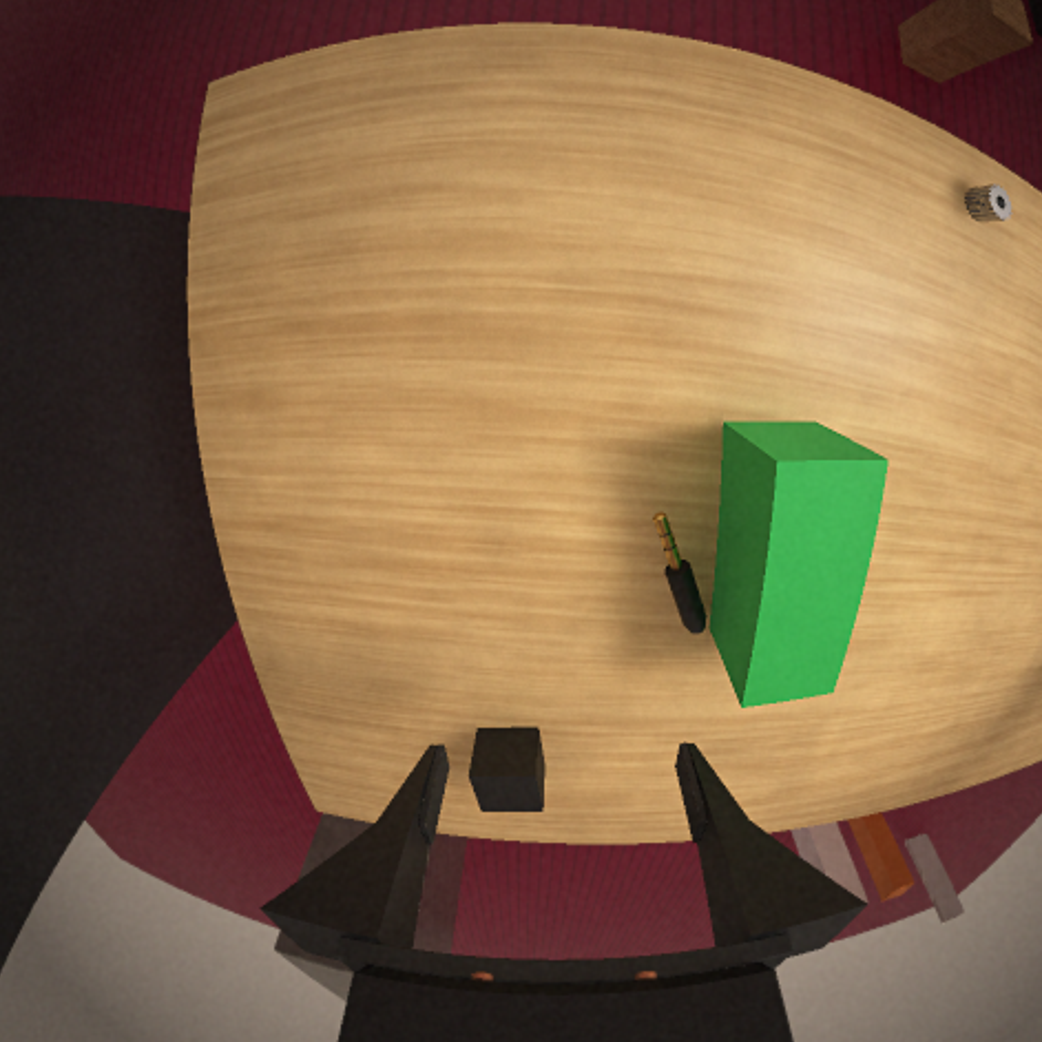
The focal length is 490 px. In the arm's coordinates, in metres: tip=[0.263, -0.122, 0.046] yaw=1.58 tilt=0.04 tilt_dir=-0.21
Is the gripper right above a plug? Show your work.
Plug: at (680, 580)
Spot straight below the gripper: (563, 590)
Error right in the image: about 0.056 m
Error up in the image: about 0.013 m
Image right, in the arm's axes = (cos(yaw), sin(yaw)) = (cos(1.58), sin(1.58)) = (-0.009, 1.000)
Image up, in the arm's axes = (-sin(yaw), cos(yaw)) = (-1.000, -0.009)
Move = error right * image right + error up * image up = 0.056 * (-0.009, 1.000) + 0.013 * (-1.000, -0.009) = (-0.014, 0.056) m
Target = tip + move = (0.263, -0.122) + (-0.014, 0.056) = (0.249, -0.066) m
Distance to move = sqrt((-0.014)^2 + 0.056^2) = 0.058 m
Lined up (within 0.02 m)? 0.058 >= 0.02, so no
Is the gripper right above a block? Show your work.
Block: at (790, 556)
Spot straight below the gripper: (563, 590)
Error right in the image: about 0.084 m
Error up in the image: about 0.051 m
Image right, in the arm's axes = (cos(yaw), sin(yaw)) = (cos(1.58), sin(1.58)) = (-0.009, 1.000)
Image up, in the arm's axes = (-sin(yaw), cos(yaw)) = (-1.000, -0.009)
Move = error right * image right + error up * image up = 0.084 * (-0.009, 1.000) + 0.051 * (-1.000, -0.009) = (-0.052, 0.084) m
Target = tip + move = (0.263, -0.122) + (-0.052, 0.084) = (0.211, -0.038) m
Distance to move = sqrt((-0.052)^2 + 0.084^2) = 0.099 m
Lined up (within 0.02 m)? 0.099 >= 0.02, so no
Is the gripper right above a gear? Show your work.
Gear: at (987, 204)
Spot straight below the gripper: (563, 590)
Error right in the image: about 0.211 m
Error up in the image: about 0.219 m
Image right, in the arm's axes = (cos(yaw), sin(yaw)) = (cos(1.58), sin(1.58)) = (-0.009, 1.000)
Image up, in the arm's axes = (-sin(yaw), cos(yaw)) = (-1.000, -0.009)
Move = error right * image right + error up * image up = 0.211 * (-0.009, 1.000) + 0.219 * (-1.000, -0.009) = (-0.221, 0.209) m
Target = tip + move = (0.263, -0.122) + (-0.221, 0.209) = (0.042, 0.087) m
Distance to move = sqrt((-0.221)^2 + 0.209^2) = 0.304 m
Lined up (within 0.02 m)? 0.304 >= 0.02, so no
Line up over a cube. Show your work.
Cube: at (507, 770)
Spot straight below the gripper: (563, 590)
Error right in the image: about -0.032 m
Error up in the image: about -0.101 m
Image right, in the arm's axes = (cos(yaw), sin(yaw)) = (cos(1.58), sin(1.58)) = (-0.009, 1.000)
Image up, in the arm's axes = (-sin(yaw), cos(yaw)) = (-1.000, -0.009)
Move = error right * image right + error up * image up = -0.032 * (-0.009, 1.000) + (-0.101) * (-1.000, -0.009) = (0.101, -0.031) m
Target = tip + move = (0.263, -0.122) + (0.101, -0.031) = (0.364, -0.153) m
Distance to move = sqrt(0.101^2 + (-0.031)^2) = 0.106 m
Lined up already (within 0.02 m)? 0.106 >= 0.02, so no
